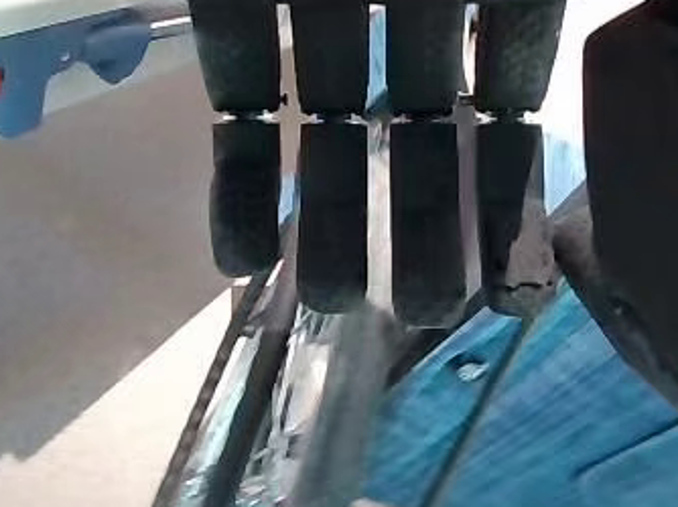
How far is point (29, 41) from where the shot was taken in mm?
297

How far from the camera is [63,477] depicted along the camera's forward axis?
612mm

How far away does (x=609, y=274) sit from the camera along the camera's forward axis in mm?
81

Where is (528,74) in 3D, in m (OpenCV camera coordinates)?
(0.036, -0.034, 0.111)

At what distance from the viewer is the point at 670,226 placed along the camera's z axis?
2.67 inches

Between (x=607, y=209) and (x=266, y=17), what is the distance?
0.221 feet

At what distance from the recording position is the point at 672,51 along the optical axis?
0.055 m

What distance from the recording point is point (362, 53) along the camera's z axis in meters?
0.117

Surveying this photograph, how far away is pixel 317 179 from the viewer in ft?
0.409

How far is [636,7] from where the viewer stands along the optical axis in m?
0.059

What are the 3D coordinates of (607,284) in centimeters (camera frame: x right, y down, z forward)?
(3.7, 0.4, 8.2)

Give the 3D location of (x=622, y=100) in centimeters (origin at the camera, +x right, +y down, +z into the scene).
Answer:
(3.1, -1.7, 6.5)

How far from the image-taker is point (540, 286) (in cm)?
10.8
